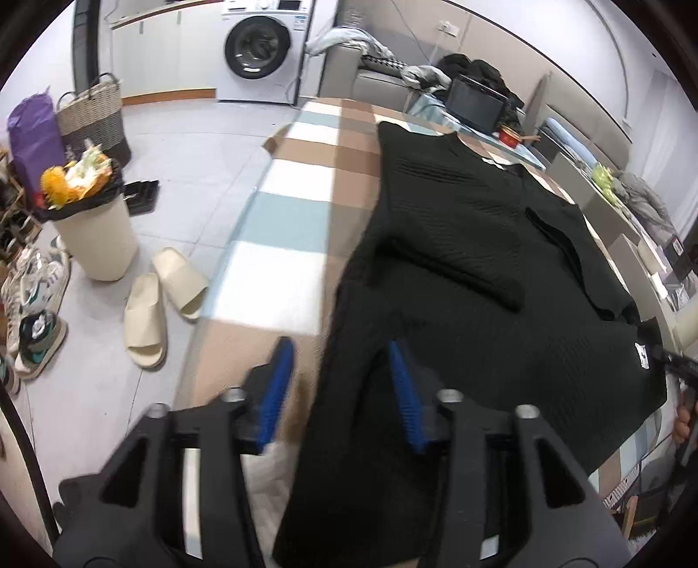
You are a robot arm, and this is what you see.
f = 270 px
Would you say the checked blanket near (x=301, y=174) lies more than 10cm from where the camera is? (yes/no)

yes

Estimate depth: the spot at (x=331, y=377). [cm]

I'd say 13.5cm.

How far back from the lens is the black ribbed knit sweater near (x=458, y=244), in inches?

Around 9.0in.

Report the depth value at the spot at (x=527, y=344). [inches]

Roughly 7.1in.

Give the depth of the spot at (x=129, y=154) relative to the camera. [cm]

It's roughly 114.6cm from the lens.

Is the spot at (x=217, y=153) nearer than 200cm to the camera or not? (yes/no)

yes

